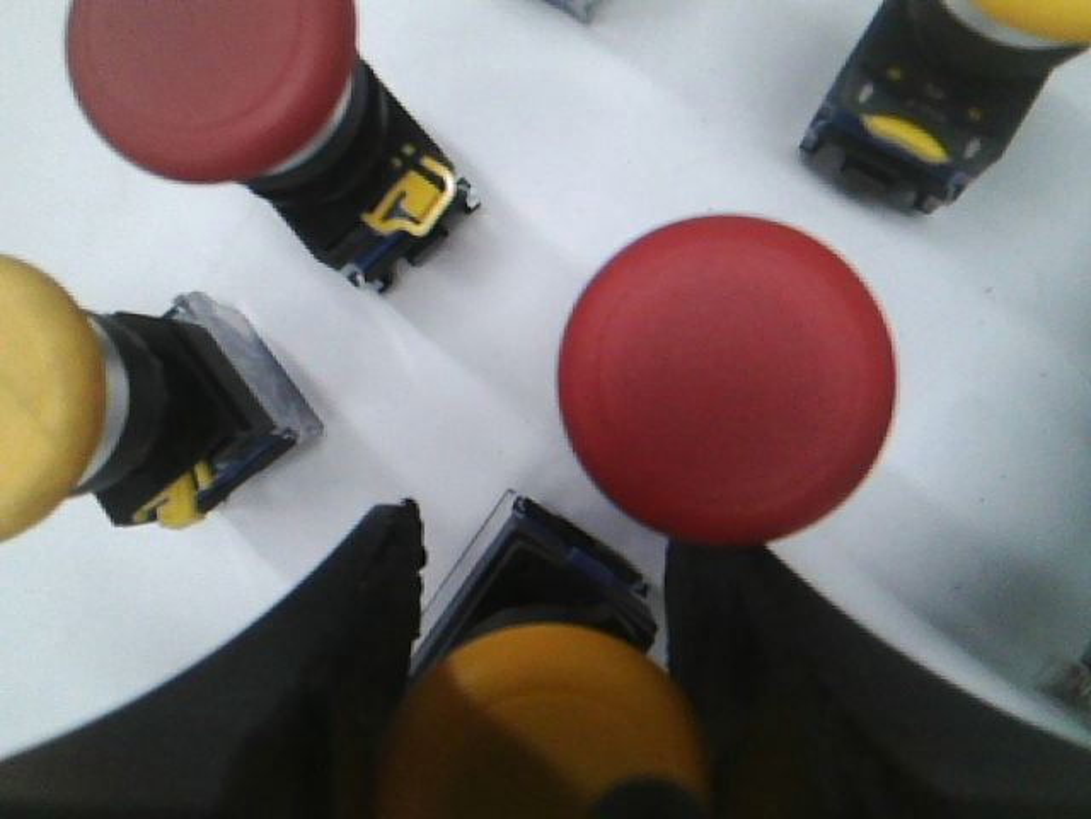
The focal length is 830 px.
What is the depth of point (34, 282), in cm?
10.7
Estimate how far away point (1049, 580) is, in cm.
15.8
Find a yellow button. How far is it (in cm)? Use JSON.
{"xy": [51, 348], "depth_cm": 10.4}
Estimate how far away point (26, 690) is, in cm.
17.9
